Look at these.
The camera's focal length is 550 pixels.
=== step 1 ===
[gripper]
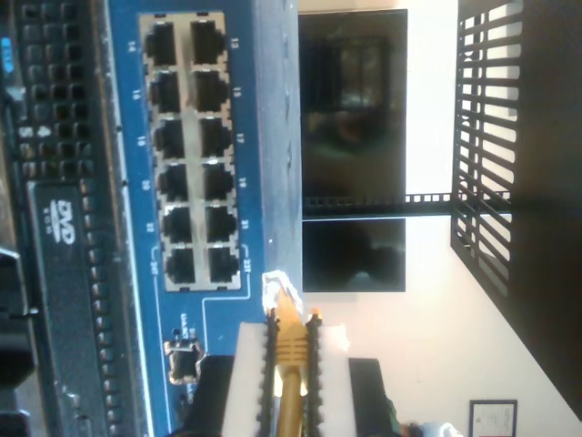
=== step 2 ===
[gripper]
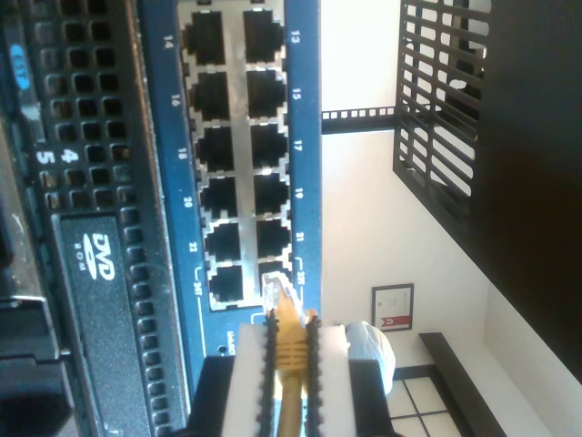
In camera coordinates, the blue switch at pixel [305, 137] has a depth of 15.3 centimetres.
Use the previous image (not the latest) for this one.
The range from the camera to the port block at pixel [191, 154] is 17.8 centimetres.
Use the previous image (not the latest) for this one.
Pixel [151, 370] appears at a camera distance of 19.6 centimetres.
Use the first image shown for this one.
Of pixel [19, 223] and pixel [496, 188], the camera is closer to pixel [19, 223].
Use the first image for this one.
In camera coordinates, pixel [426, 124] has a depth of 252.1 centimetres.
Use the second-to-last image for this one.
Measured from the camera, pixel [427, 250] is 279.1 centimetres away.
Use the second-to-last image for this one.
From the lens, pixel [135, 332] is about 18.7 centimetres away.
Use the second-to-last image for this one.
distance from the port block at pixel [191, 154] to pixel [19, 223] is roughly 5.8 centimetres
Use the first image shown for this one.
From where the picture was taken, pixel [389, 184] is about 247.3 centimetres away.
